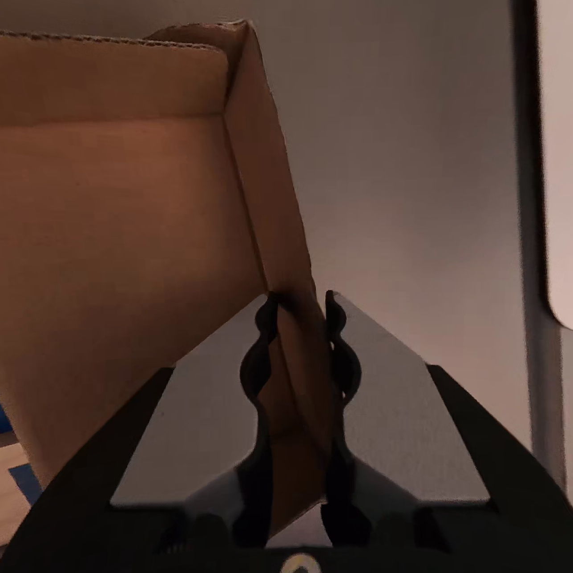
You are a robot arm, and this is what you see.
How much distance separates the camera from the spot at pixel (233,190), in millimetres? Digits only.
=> 151
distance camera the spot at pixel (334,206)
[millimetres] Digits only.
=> 180
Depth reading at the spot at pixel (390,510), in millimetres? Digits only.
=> 61
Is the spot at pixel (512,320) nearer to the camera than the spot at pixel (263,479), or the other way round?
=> spot at pixel (263,479)
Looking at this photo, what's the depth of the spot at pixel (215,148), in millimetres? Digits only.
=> 149
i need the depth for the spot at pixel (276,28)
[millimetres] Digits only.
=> 171
